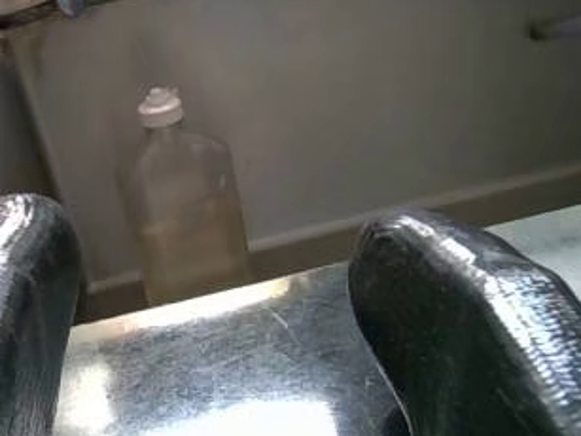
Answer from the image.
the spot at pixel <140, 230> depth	0.540 metres
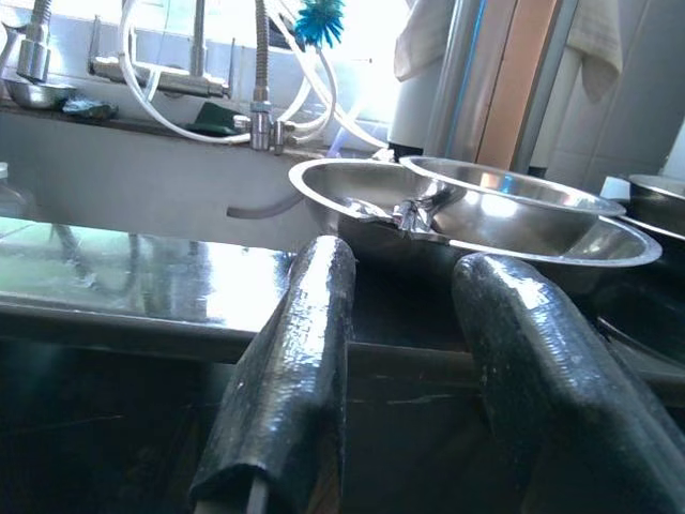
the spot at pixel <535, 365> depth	0.062 metres
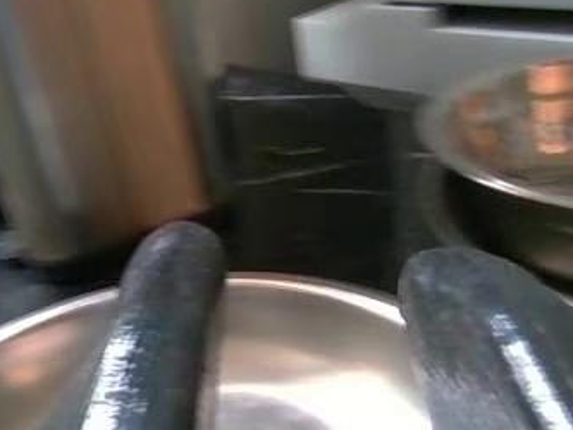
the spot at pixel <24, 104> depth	0.296 metres
